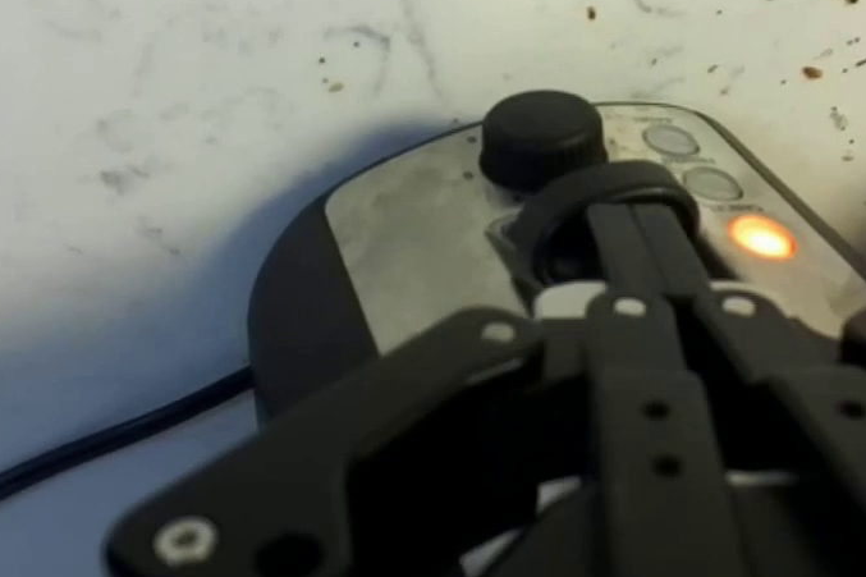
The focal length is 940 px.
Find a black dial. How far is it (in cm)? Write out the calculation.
Pixel: (544, 126)
Edge pixels: (482, 141), (603, 141)
Span in the image = 603 - 482 = 121 px
True span ≈ 2.7 cm
Distance from the camera = focal length · true span / span in the image = 940 · 2.7 / 121 = 21.0 cm
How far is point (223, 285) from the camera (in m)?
0.253
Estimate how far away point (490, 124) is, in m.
0.212
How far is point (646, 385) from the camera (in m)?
0.102
